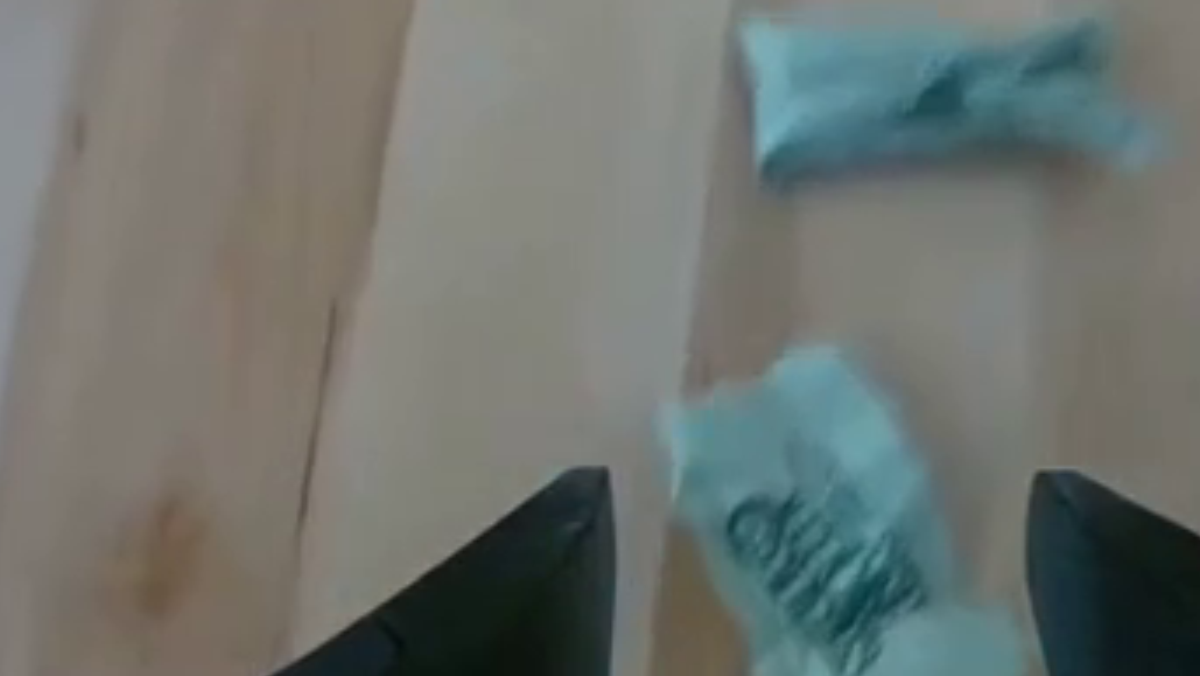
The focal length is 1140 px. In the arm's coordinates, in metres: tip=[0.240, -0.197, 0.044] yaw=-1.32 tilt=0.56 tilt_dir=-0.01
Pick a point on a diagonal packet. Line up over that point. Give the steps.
Diagonal packet: at (827, 558)
Spot straight below the gripper: (765, 525)
Gap right in the picture ≈ 0.007 m
Gap up in the picture ≈ -0.004 m
Picture right, in the arm's axes = (cos(yaw), sin(yaw)) = (cos(-1.32), sin(-1.32)) = (0.248, -0.969)
Picture up, in the arm's axes = (-sin(yaw), cos(yaw)) = (0.969, 0.248)
Move = gap right × picture right + gap up × picture up = 0.007 × (0.248, -0.969) + (-0.004) × (0.969, 0.248) = (-0.002, -0.008) m
Target = tip + move = (0.240, -0.197) + (-0.002, -0.008) = (0.238, -0.205) m
Distance to move = √((-0.002)² + (-0.008)²) = 0.008 m
Already lined up (within 0.02 m)? 0.008 < 0.02, so yes
